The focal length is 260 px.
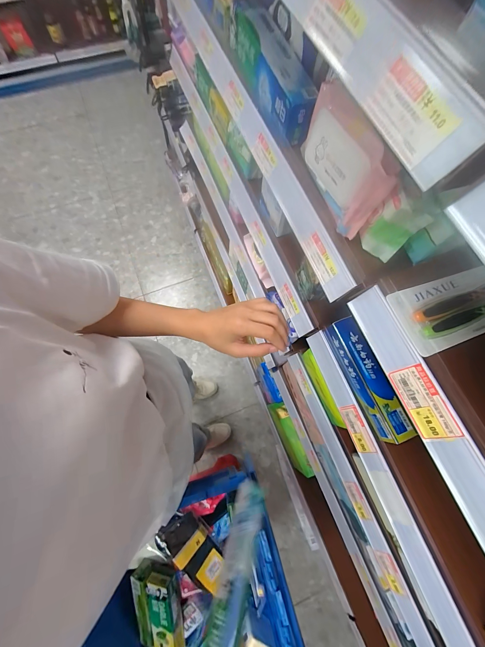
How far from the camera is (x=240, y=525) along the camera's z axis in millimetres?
376

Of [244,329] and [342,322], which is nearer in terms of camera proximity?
[244,329]

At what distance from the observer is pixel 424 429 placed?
0.824 feet

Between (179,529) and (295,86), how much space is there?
912 millimetres

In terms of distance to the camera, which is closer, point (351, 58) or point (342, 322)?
point (351, 58)

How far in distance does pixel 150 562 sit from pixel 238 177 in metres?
0.993

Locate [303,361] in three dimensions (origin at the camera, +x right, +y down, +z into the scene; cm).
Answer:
(13.4, 8.4, 55.9)

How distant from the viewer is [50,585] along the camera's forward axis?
166 mm

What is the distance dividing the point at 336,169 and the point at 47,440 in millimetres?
360

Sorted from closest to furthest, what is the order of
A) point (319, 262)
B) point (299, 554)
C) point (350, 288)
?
point (350, 288) < point (319, 262) < point (299, 554)

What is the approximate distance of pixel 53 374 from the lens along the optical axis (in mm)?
197

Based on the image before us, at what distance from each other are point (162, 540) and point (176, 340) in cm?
94.4

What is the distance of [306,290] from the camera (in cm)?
45.1

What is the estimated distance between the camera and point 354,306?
29.2 centimetres

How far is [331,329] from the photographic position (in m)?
0.412

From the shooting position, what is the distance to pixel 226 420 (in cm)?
132.6

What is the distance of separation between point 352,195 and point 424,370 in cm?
19.4

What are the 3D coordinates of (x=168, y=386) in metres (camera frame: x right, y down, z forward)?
(-0.127, 0.108, 0.442)

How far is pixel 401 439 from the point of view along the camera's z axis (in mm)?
345

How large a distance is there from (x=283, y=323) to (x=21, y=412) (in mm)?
278

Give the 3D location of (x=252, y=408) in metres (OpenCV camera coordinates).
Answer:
(0.054, 0.440, 1.335)

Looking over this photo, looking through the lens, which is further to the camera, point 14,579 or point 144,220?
point 144,220

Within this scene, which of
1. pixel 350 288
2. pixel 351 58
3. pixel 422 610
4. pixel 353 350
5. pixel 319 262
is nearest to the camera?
pixel 351 58
